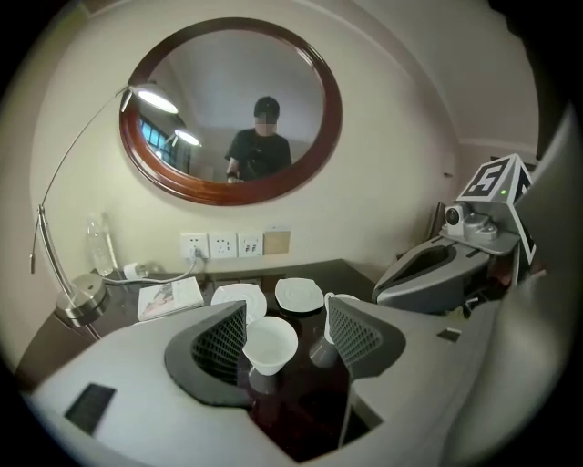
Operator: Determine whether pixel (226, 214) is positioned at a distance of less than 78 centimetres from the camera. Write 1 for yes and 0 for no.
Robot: 1
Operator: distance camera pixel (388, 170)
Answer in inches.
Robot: 25.6 inches
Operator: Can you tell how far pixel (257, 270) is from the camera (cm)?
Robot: 50.9 centimetres
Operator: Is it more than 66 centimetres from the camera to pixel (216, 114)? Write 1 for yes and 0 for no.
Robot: 0
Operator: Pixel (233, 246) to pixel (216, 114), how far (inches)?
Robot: 17.0 inches
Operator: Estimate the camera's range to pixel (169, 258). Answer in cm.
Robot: 38.4 centimetres
